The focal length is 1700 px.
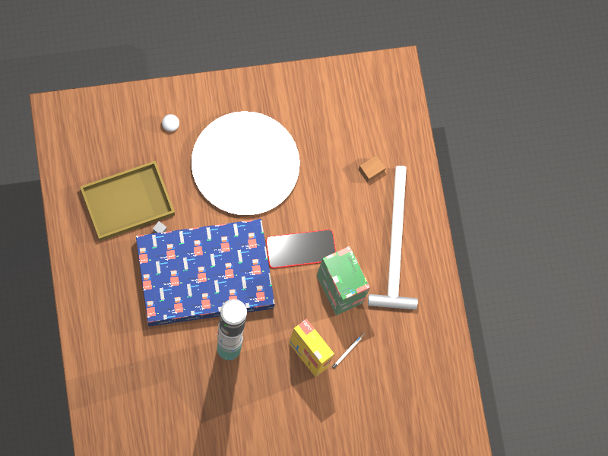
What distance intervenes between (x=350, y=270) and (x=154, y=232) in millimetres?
475

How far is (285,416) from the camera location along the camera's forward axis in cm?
376.3

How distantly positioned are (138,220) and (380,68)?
0.673 m

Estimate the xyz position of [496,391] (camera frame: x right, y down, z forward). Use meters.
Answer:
(0.520, 0.440, 4.584)

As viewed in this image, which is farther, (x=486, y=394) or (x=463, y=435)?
(x=486, y=394)

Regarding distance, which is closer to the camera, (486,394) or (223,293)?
(223,293)

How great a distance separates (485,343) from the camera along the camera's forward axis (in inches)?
181.68

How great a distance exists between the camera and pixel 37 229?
4609 millimetres

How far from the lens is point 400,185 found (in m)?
3.890

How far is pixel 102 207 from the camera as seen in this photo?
385.1cm

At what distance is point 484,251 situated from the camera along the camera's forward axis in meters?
4.680

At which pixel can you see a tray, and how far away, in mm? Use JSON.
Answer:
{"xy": [127, 201], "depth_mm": 3859}

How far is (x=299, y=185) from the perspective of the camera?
12.794ft

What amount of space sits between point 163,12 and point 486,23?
3.020 ft

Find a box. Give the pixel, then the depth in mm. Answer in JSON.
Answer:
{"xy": [204, 271], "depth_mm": 3781}

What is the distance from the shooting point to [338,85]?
3968 millimetres

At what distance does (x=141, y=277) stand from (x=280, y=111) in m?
0.519

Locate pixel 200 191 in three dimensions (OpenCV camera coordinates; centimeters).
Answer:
(-23.7, -8.2, 387.9)
